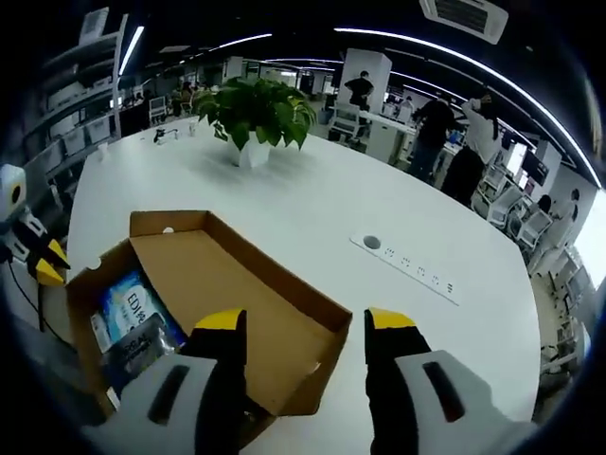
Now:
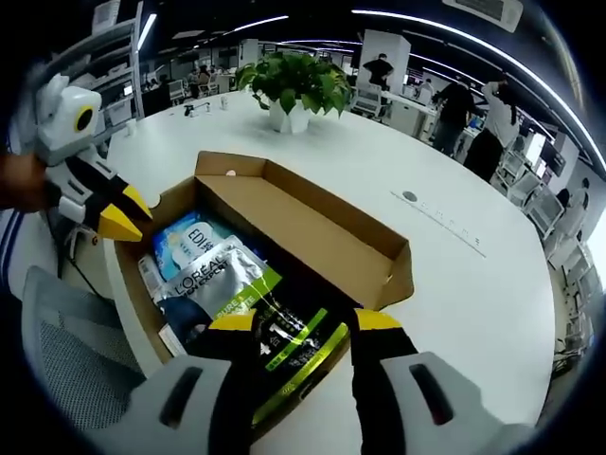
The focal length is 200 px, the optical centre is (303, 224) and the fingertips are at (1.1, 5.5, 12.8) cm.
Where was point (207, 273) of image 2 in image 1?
[136, 348]
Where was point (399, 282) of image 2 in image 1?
[318, 381]
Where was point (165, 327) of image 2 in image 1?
[110, 389]
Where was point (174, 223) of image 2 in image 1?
[119, 281]
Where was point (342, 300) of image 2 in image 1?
[247, 399]
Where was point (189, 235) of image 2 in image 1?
[128, 299]
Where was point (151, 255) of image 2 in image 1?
[101, 313]
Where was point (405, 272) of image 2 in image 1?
[333, 364]
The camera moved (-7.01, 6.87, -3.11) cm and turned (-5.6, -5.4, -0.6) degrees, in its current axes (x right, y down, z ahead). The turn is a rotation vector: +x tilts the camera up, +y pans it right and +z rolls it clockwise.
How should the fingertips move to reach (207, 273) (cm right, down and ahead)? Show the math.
In image 1: (136, 348)
Lens distortion: too large to triangulate
Estimated depth ≈ 18.4 cm
Right of the camera ≈ -9.8 cm
Down from the camera ≈ 5.1 cm
Offset = (right, down, depth) − fingertips = (-9.8, 5.1, 18.4) − (1.1, 5.5, 12.8) = (-10.9, -0.4, 5.6) cm
Would closing now pinch that exact spot? no
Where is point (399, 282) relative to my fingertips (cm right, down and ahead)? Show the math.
In image 1: (318, 381)
Lens distortion: too large to triangulate
Estimated depth ≈ 17.3 cm
Right of the camera ≈ 9.3 cm
Down from the camera ≈ 5.7 cm
Offset = (right, down, depth) − fingertips = (9.3, 5.7, 17.3) − (1.1, 5.5, 12.8) = (8.2, 0.2, 4.5) cm
Would closing now pinch that exact spot? no
